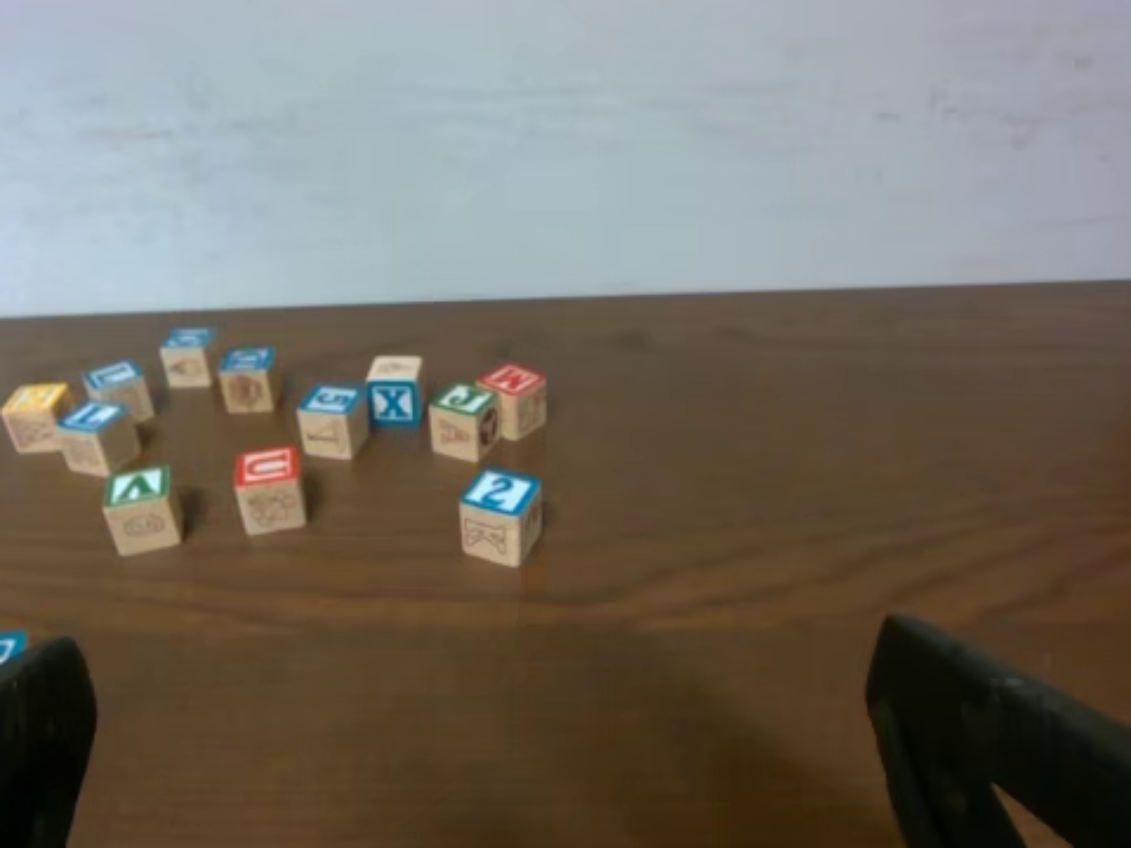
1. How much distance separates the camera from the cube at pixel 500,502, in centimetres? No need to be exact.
Estimated at 34 cm.
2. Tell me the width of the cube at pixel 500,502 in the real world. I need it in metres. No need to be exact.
It measures about 0.04 m.
